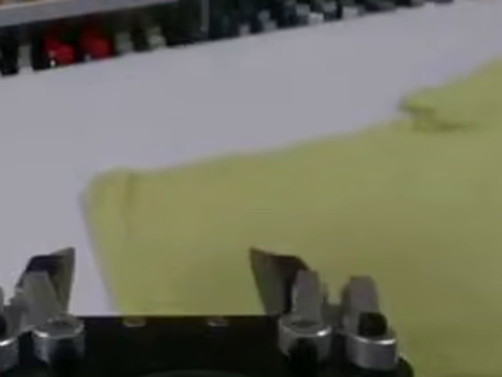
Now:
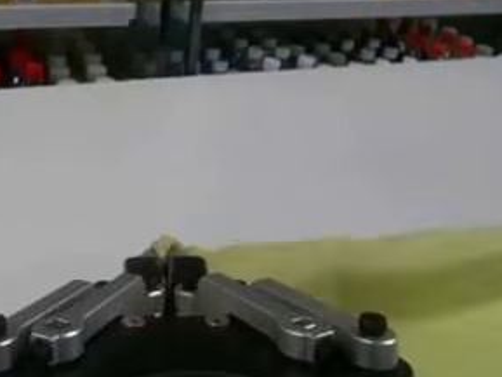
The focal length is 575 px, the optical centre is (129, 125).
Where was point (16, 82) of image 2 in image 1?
[87, 58]
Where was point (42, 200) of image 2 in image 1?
[75, 140]
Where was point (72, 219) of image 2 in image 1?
[93, 150]
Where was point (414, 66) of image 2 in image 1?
[393, 16]
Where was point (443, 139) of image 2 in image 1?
[387, 76]
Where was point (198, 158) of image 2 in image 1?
[186, 106]
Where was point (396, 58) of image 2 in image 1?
out of view
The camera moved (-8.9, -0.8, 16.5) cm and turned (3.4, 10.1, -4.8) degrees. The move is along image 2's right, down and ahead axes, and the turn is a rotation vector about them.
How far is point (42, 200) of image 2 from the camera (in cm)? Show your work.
Same point in image 1: (75, 140)
Lens distortion: small
Corrected for the turn = (75, 140) rotated by (-3.4, -10.1, 4.8) degrees = (-33, 166)
Disparity in x = -33 − 42 = -75 px
Pixels from centre = -33 − 129 = -162 px
Depth = (focal length × move right − pixels from centre × move ahead) / disparity = (575 × (-8.9) − (-162) × 16.5) / (-75) = (-5117.5 − (-2673)) / (-75) = -2444.5 / (-75) = 32.6 cm
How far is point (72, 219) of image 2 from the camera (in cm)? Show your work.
Same point in image 1: (93, 150)
Lens distortion: small
Corrected for the turn = (93, 150) rotated by (-3.4, -10.1, 4.8) degrees = (-15, 178)
Disparity in x = -15 − 72 = -87 px
Pixels from centre = -15 − 129 = -144 px
Depth = (focal length × move right − pixels from centre × move ahead) / disparity = (575 × (-8.9) − (-144) × 16.5) / (-87) = (-5117.5 − (-2376)) / (-87) = -2741.5 / (-87) = 31.5 cm
